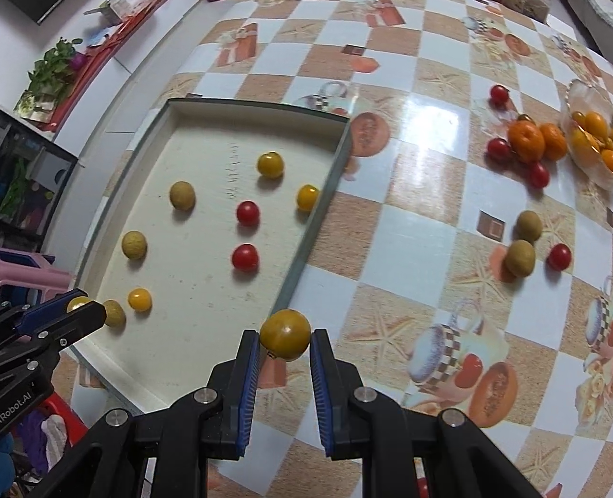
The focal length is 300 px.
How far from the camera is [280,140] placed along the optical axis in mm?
260

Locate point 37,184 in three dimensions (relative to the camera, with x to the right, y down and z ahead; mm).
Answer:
(-1275, -342, 946)

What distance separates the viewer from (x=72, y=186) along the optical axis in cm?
113.1

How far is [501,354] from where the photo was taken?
17.8 cm

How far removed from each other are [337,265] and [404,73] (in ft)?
0.726

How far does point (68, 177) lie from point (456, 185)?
1.614 m

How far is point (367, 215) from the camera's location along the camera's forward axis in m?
0.229

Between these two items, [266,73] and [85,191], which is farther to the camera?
[85,191]

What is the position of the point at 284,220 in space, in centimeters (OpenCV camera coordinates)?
(-1.8, -2.3, 23.9)

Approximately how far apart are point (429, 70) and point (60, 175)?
1.574m

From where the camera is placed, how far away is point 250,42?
32.3cm

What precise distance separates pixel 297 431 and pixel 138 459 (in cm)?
17.0

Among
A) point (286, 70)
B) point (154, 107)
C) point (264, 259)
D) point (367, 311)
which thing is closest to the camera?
point (367, 311)

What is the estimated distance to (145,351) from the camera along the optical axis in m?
0.231

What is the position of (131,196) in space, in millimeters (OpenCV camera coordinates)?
(-186, -59, 274)

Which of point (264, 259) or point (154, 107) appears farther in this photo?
point (154, 107)

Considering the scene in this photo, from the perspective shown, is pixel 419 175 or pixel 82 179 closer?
pixel 419 175

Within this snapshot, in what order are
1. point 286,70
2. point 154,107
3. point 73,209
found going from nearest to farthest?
point 286,70
point 154,107
point 73,209

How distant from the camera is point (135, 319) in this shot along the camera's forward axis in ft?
0.791

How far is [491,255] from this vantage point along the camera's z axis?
200 mm

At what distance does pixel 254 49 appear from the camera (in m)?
0.318

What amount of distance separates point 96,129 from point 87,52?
0.544 m

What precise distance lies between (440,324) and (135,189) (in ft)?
1.042
